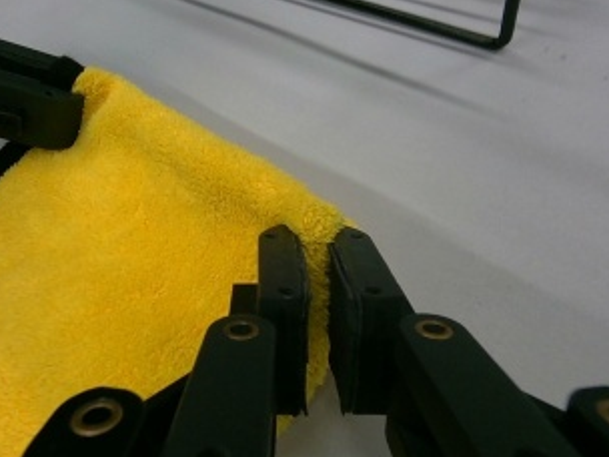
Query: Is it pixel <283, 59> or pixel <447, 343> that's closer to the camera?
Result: Pixel <447, 343> is closer to the camera.
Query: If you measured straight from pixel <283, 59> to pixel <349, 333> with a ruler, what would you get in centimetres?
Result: They're about 14.1 cm apart.
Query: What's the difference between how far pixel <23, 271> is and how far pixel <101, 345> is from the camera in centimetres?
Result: Pixel <23, 271> sits 2.9 cm further back.
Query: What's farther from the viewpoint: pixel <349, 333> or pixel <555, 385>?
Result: Pixel <555, 385> is farther.
